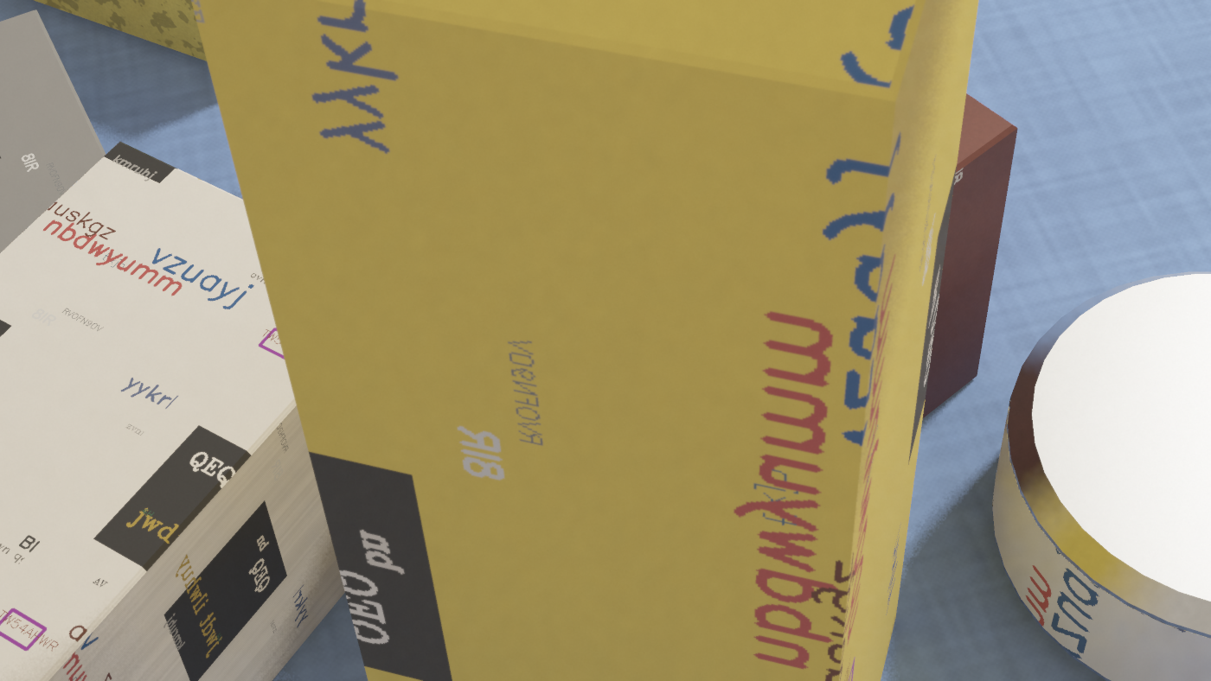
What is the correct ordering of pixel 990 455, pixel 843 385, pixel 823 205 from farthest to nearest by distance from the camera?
pixel 990 455
pixel 843 385
pixel 823 205

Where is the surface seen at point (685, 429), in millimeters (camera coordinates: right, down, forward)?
(9, 10, 237)

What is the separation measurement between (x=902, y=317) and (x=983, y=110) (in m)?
0.132

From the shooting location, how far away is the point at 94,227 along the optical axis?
38.0cm

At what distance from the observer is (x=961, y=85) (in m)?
0.270

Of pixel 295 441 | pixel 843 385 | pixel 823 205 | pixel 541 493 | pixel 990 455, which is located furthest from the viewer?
pixel 990 455

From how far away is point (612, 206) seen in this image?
21.1 centimetres

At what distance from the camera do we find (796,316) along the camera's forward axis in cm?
21.6

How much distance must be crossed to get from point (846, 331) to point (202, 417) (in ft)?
0.543

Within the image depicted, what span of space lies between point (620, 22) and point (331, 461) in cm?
9.2

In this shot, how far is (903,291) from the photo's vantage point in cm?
24.4

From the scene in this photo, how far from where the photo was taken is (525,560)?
10.66 inches

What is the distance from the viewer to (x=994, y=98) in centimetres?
48.0

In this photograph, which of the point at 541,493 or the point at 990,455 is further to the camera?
the point at 990,455

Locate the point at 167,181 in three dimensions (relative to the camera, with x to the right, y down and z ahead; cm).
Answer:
(-8.3, -3.0, 38.7)

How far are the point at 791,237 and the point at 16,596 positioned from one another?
0.574 feet

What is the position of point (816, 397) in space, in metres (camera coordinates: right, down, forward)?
(0.023, 0.006, 0.225)

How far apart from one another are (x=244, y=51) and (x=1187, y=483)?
219 mm

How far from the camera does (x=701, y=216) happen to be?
20.8 centimetres

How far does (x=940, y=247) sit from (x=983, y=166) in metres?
0.078

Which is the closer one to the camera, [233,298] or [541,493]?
[541,493]

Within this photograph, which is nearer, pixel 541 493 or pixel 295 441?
pixel 541 493

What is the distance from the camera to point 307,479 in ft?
1.202
